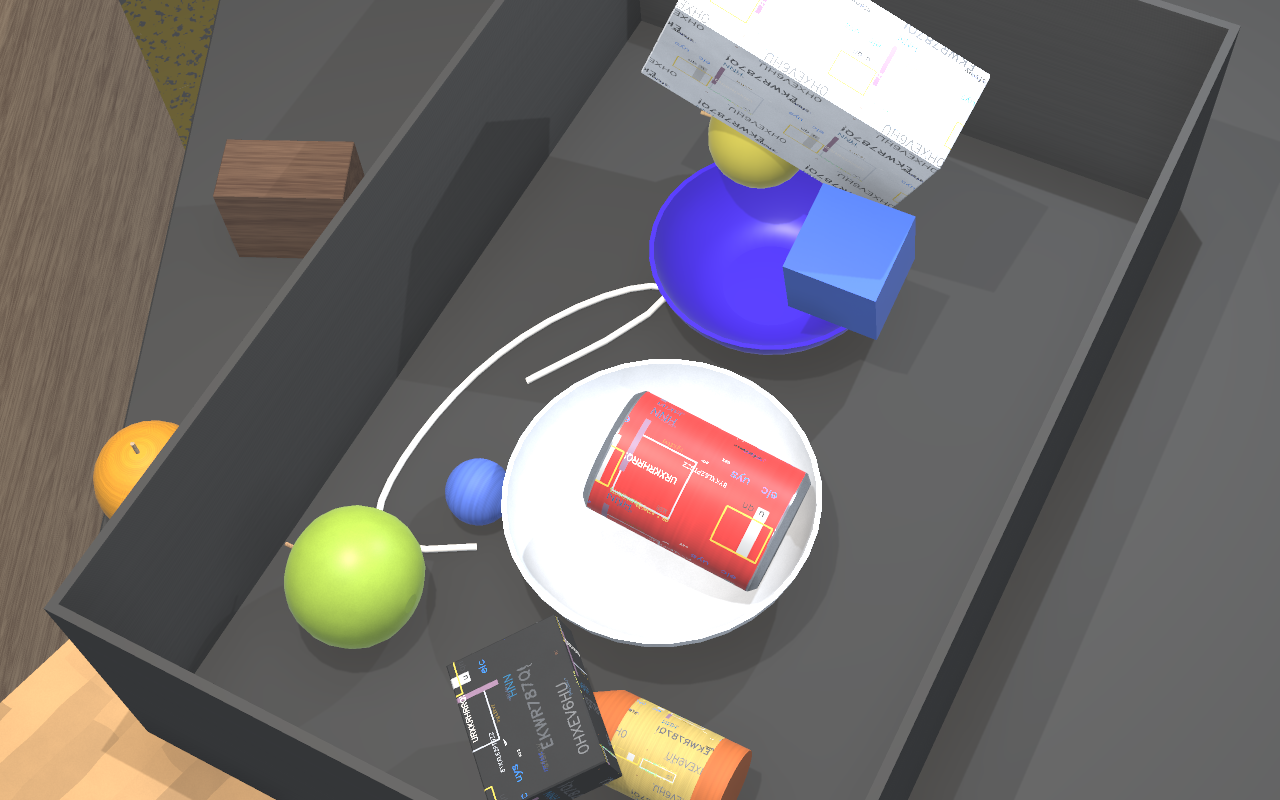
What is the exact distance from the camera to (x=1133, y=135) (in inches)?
43.71

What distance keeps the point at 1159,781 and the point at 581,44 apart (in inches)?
23.24

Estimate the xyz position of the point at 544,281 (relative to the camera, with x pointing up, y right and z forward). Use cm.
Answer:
(7.7, -6.2, 114.7)

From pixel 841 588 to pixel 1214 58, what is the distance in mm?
377

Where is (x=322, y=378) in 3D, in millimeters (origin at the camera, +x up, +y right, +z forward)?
(12, -184, 1023)

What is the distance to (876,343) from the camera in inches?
43.58

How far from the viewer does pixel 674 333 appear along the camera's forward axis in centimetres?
112.0

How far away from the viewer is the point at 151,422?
1.05m

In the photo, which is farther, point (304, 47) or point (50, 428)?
point (50, 428)

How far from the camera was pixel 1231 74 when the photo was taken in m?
1.21

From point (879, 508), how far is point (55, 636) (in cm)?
100.5

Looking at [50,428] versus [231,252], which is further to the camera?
[50,428]

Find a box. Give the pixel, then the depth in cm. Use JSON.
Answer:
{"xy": [533, 716], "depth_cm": 91.9}

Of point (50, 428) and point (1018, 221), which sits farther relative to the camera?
point (50, 428)

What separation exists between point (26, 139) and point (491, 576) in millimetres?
861

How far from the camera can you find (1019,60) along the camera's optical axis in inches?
43.54

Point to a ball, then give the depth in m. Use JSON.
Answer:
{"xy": [476, 491], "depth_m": 1.027}

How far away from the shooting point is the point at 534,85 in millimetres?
1135

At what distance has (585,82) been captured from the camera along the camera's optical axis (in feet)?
3.97
